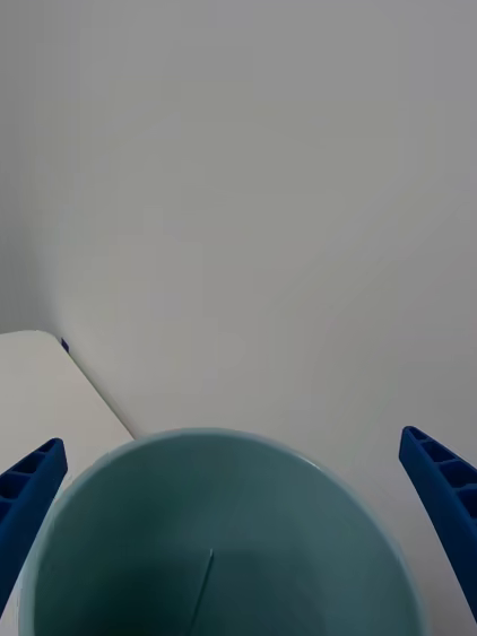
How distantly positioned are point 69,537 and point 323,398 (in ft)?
0.613

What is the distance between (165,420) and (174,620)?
0.708 feet

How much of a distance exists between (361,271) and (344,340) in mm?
48

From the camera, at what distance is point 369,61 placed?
0.251 m

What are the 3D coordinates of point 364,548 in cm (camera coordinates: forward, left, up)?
(22.4, -6.4, -11.7)

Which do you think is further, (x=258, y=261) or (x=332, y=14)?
(x=258, y=261)

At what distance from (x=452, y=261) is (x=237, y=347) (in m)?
0.188

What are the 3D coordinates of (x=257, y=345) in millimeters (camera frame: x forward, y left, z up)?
(358, -15, -22)

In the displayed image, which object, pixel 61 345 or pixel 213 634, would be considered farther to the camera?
pixel 61 345

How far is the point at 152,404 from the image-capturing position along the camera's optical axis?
504mm

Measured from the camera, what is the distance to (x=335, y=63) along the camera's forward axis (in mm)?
266

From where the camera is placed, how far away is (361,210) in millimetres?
271

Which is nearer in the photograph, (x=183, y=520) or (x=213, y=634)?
(x=183, y=520)

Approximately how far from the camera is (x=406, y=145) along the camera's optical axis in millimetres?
244

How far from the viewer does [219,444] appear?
25.9 cm

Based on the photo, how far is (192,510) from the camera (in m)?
0.271

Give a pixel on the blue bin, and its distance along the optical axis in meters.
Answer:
(218,543), 0.280 meters

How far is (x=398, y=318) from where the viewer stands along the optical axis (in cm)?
26.7
